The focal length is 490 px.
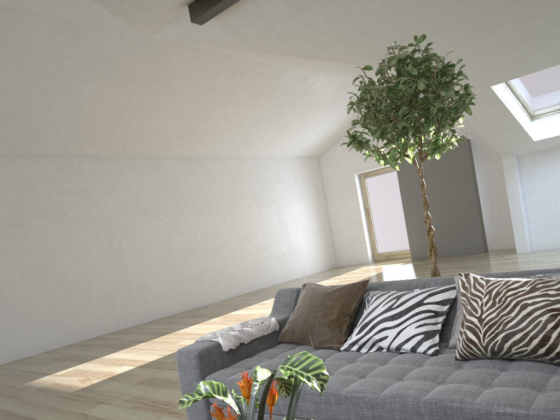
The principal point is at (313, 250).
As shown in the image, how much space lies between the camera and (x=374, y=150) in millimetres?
2925

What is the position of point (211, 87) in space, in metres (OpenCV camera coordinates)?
(-1.56, -2.49, 7.42)

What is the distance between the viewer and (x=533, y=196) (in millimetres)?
8269

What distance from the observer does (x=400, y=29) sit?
548 centimetres

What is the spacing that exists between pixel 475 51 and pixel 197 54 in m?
3.62

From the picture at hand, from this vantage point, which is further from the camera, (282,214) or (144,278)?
(282,214)

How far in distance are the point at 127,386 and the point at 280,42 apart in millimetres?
4204

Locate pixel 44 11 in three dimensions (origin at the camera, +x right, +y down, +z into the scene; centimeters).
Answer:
(-262, -232, 473)

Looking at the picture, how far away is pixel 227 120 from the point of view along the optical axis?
851cm

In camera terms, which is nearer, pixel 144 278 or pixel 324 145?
pixel 144 278

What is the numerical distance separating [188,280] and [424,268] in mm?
4233

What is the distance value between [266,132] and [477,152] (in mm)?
4198

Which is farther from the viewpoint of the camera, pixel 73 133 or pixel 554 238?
pixel 554 238

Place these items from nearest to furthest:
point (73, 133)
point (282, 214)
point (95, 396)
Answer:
point (95, 396)
point (73, 133)
point (282, 214)

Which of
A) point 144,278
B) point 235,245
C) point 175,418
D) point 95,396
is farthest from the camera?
point 235,245

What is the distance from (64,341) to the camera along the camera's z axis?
277 inches

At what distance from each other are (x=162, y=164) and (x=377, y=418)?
304 inches

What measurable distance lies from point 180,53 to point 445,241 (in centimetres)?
618

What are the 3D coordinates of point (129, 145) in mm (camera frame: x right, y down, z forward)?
(-2970, -1694, 7824)

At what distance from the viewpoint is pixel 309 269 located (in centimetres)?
1136

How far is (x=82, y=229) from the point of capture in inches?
292

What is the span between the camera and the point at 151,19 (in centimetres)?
514

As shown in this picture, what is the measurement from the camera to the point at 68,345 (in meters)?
7.05
